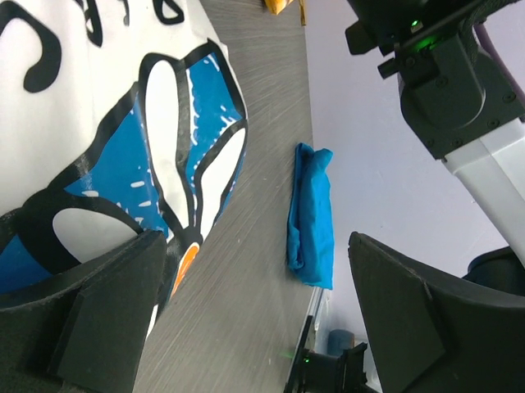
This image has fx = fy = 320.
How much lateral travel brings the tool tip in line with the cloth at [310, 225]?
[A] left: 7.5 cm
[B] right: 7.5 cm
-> [B] right: 7.5 cm
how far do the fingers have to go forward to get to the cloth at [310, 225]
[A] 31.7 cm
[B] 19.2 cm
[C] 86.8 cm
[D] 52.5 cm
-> [B] 19.2 cm
